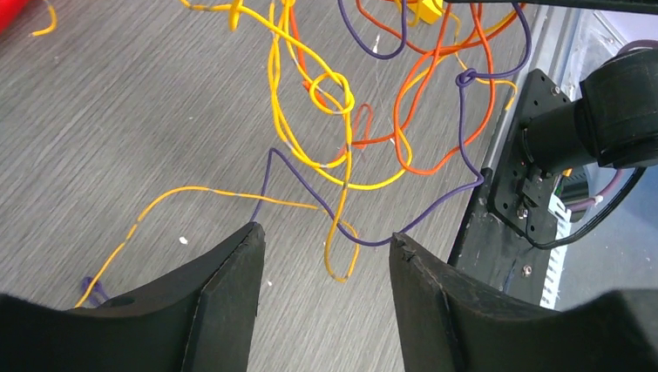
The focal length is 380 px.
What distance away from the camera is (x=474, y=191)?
0.362 m

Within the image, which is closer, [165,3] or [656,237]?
[165,3]

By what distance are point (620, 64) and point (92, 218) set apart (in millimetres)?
389

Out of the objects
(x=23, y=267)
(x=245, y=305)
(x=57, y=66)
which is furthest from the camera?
(x=57, y=66)

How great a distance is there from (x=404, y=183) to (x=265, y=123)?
127 millimetres

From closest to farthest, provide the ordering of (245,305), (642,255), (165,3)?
(245,305) → (165,3) → (642,255)

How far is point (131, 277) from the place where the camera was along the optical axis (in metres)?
0.218

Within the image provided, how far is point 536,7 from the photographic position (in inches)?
18.89

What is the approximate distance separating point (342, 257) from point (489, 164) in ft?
0.627

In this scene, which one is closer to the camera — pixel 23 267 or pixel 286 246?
pixel 23 267

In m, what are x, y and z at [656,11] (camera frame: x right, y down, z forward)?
(0.109, -0.058, 0.124)

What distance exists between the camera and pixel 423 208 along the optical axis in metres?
0.325

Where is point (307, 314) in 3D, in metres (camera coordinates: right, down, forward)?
(-0.015, 0.089, 0.259)

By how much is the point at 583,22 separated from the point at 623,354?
63.2cm

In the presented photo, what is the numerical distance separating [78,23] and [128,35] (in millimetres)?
28

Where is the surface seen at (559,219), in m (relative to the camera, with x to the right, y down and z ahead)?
(0.247, 0.036, 0.398)

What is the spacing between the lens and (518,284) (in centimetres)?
34.8

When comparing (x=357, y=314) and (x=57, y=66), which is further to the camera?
(x=357, y=314)

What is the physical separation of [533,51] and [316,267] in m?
0.386

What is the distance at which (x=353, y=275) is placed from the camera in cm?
28.1

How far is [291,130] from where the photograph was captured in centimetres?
28.3

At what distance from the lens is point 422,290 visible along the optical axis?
94mm

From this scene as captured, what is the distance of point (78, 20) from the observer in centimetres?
23.7
